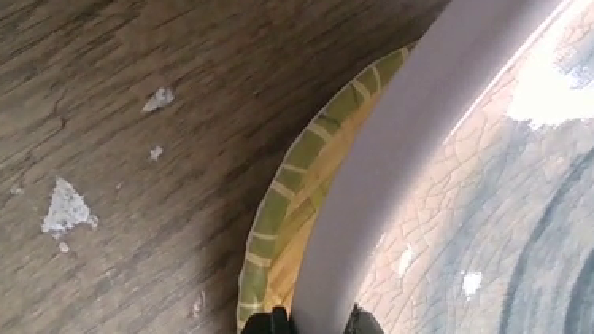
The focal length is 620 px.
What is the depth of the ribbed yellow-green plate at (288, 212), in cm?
19.1
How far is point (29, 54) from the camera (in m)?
0.174
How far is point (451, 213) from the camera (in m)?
0.097
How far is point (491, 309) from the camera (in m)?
0.108
